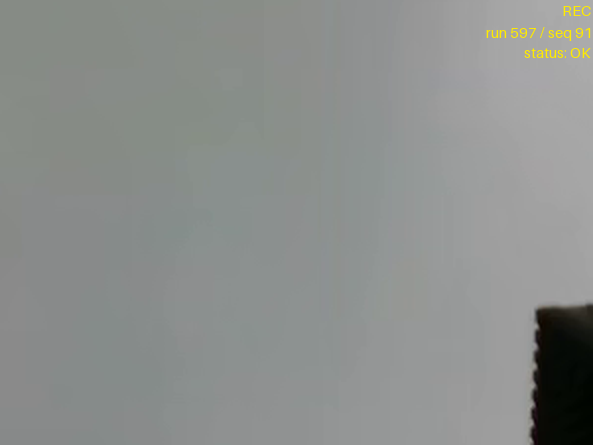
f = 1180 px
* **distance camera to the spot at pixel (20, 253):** 16.3 inches
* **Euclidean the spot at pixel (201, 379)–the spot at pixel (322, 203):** 3.1 inches
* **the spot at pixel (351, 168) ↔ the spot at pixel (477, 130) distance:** 1.9 inches
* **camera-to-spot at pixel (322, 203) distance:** 16.7 inches
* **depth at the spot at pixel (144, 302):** 15.8 inches
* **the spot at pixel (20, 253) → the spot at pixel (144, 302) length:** 2.0 inches
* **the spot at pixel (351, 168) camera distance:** 17.1 inches
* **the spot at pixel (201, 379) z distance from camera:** 15.2 inches
